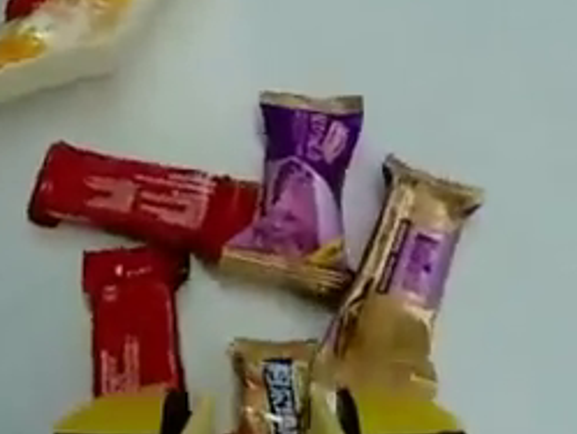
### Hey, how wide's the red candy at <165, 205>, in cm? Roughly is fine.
3

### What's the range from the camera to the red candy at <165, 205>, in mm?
166

